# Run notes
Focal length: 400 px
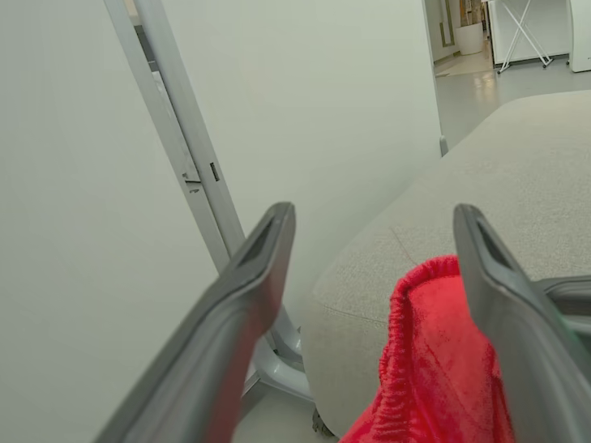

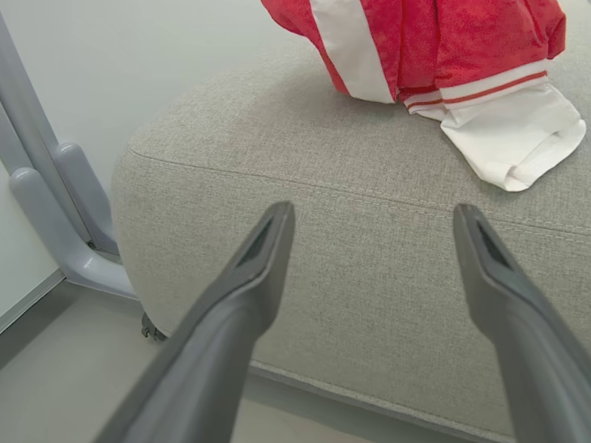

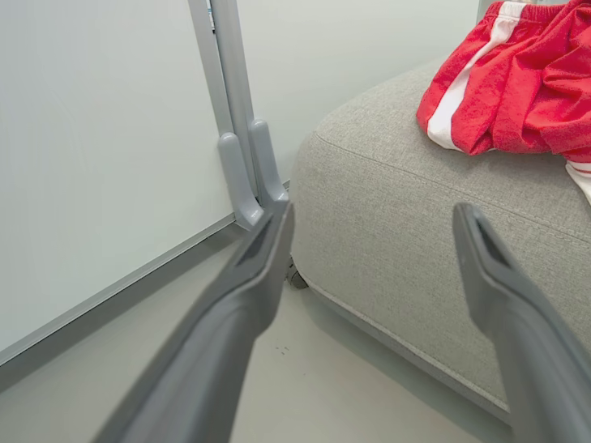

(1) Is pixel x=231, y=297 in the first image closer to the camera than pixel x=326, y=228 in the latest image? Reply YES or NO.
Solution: YES
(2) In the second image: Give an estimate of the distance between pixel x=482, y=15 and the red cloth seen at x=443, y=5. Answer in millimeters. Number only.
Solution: 26
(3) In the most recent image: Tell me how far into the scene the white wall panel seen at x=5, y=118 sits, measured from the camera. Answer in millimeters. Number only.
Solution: 492
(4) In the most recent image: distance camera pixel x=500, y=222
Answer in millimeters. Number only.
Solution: 331
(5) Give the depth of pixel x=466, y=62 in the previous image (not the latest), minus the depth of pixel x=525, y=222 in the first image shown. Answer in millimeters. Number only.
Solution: -261
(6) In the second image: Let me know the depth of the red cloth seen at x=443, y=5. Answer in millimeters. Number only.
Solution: 238
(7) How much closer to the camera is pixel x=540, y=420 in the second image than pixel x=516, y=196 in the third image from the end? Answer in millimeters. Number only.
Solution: 520
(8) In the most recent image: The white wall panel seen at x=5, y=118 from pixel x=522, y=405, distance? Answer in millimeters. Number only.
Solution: 584
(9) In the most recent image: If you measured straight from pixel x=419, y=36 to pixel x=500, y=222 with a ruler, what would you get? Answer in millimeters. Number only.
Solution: 865
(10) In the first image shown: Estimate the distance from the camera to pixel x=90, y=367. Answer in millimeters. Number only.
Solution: 623
